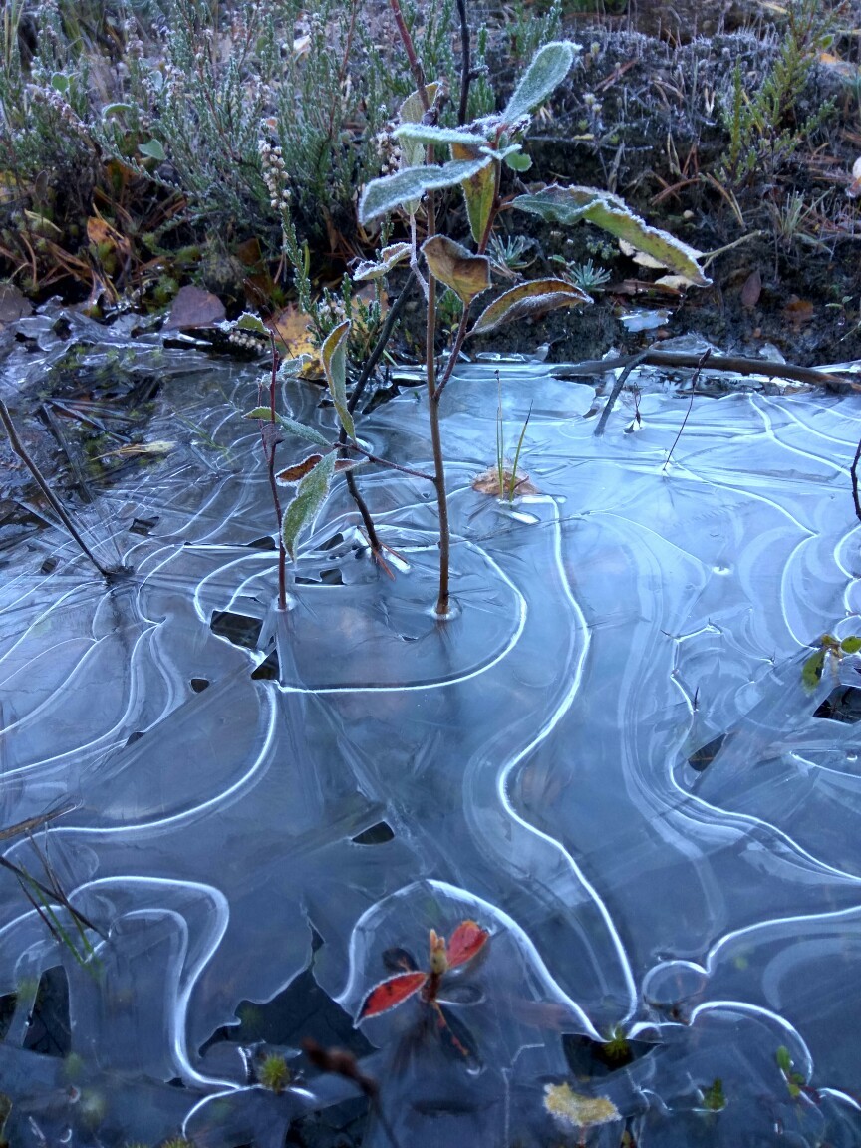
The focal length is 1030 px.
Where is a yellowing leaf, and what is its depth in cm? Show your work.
Pixel: (528, 302)
Edges: (475, 320), (578, 287)
Span in the image = √((578 - 475)² + (320 - 287)²) = 108 px
True span ≈ 2.9 cm
Depth = focal length × true span / span in the image = 1030 × 2.9 / 108 = 27.7 cm
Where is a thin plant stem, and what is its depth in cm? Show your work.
Pixel: (354, 405)
Edges: (375, 553), (407, 280)
Span in the image = √((407 - 375)² + (553 - 280)²) = 275 px
True span ≈ 10.1 cm
Depth = focal length × true span / span in the image = 1030 × 10.1 / 275 = 37.8 cm
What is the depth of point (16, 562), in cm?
40.0
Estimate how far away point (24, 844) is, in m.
0.293
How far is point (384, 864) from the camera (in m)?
0.281
